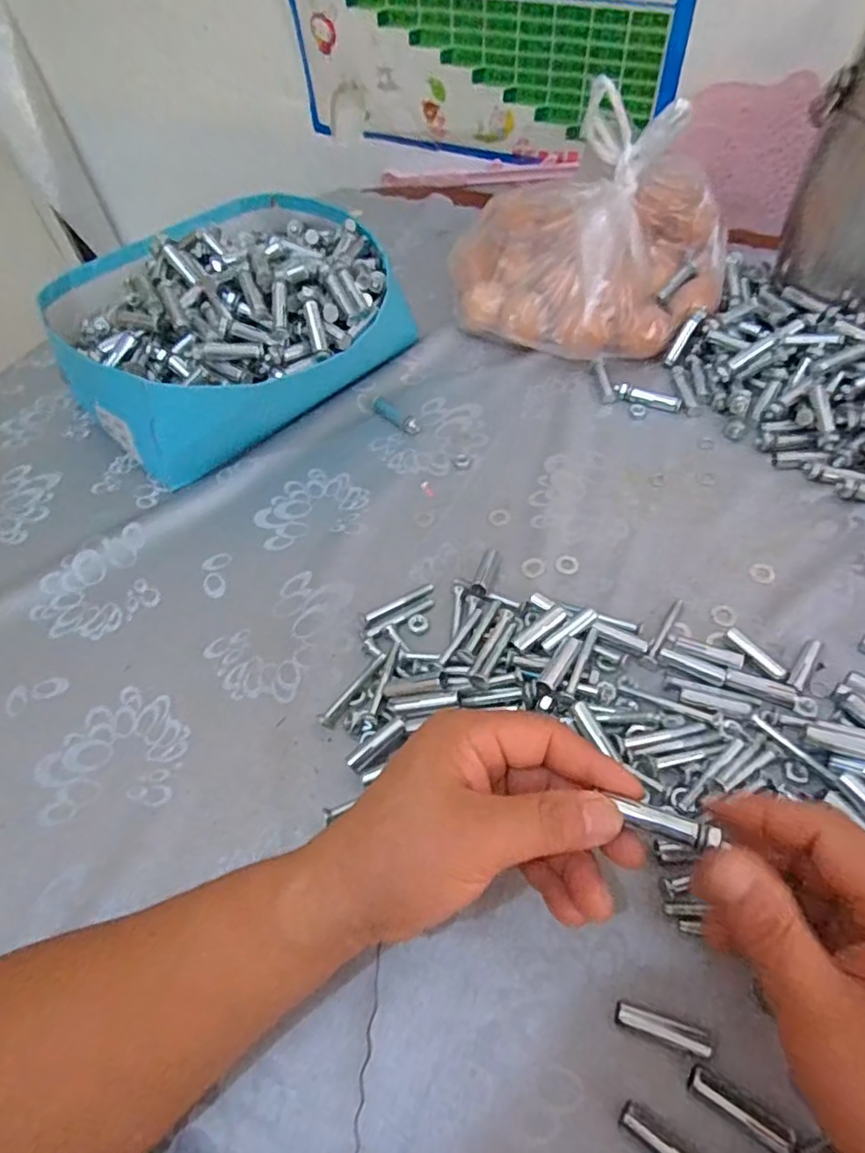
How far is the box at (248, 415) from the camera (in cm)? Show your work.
Edges: (78, 404), (385, 251)
Physical size ≈ 30.7 cm
Size in pixels = √((385 - 78)² + (404 - 251)²) = 343 px
Focal length ≈ 620 px
Distance from the camera = focal length × physical size / size in pixels = 620 × 30.7 / 343 = 55.5 cm
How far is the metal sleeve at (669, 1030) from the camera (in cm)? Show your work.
Edges: (615, 1009), (713, 1049)
Physical size ≈ 4.7 cm
Size in pixels = √((713 - 615)² + (1049 - 1009)²) = 106 px
Distance from the camera = focal length × physical size / size in pixels = 620 × 4.7 / 106 = 27.5 cm
